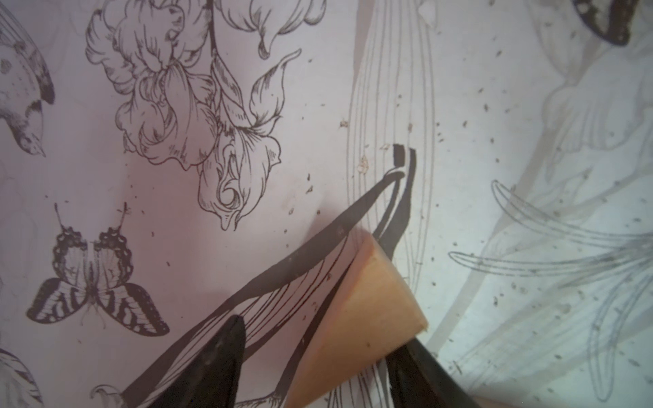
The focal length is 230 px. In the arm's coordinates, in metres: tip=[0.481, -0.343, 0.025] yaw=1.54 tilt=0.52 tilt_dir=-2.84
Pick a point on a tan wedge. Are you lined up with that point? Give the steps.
Tan wedge: pixel (363, 307)
Going straight down, the gripper lands at: (316, 329)
Error right in the picture ≈ 0.019 m
Error up in the picture ≈ 0.019 m
Picture right, in the arm's axes = (cos(yaw), sin(yaw)) = (cos(1.54), sin(1.54)) = (0.031, 1.000)
Picture up, in the arm's axes = (-sin(yaw), cos(yaw)) = (-1.000, 0.031)
Move = error right × picture right + error up × picture up = 0.019 × (0.031, 1.000) + 0.019 × (-1.000, 0.031) = (-0.018, 0.020) m
Target = tip + move = (0.481, -0.343) + (-0.018, 0.020) = (0.463, -0.323) m
Length of the move = √((-0.018)² + 0.020²) = 0.027 m
Lined up (within 0.02 m)? 0.027 ≥ 0.02, so no
